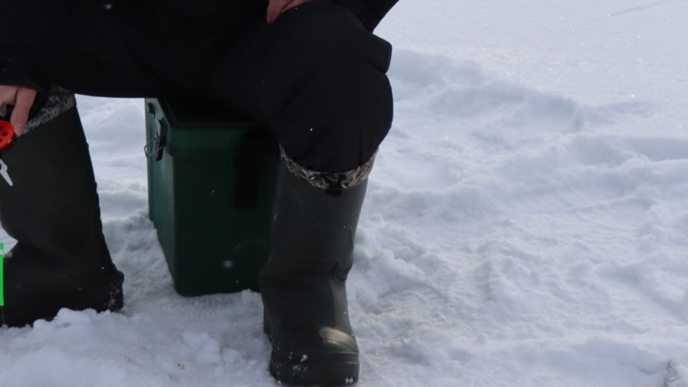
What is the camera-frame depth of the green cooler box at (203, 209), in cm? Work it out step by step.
Edges: (209, 110), (209, 295)
Physical size across the view ≈ 33.1 cm
Apparent size = 295 − 110 = 185 px
Focal length ≈ 1370 px
Distance from the camera = focal length × physical size ÷ apparent size = 1370 × 33.1 ÷ 185 = 245.1 cm
